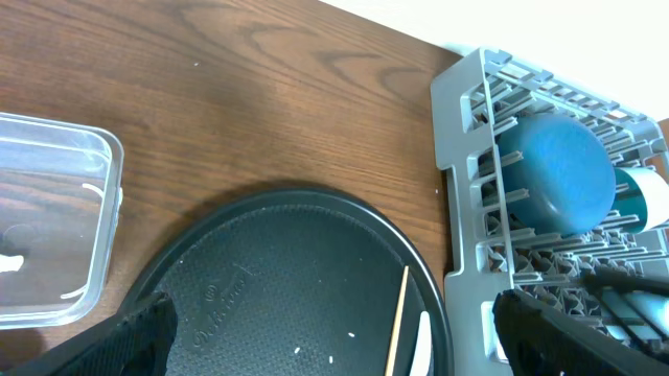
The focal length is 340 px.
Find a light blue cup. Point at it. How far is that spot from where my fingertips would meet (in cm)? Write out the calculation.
Where the fingertips would meet: pixel (333, 308), depth ≈ 9.5 cm
Light blue cup: pixel (562, 170), depth ≈ 46.5 cm
Ahead = object depth − fingertip depth = 46.5 − 9.5 = 37.0 cm
Right of the fingertips ≈ 31.3 cm
Down from the fingertips ≈ -5.8 cm
Straight-line distance = √(ahead² + right² + down²) = √(37.0² + 31.3² + (-5.8)²) = 48.8 cm
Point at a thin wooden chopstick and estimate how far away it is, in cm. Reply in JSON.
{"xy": [405, 276], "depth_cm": 42.6}
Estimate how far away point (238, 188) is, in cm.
37.1
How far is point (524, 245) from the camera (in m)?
0.483
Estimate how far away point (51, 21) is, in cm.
33.8
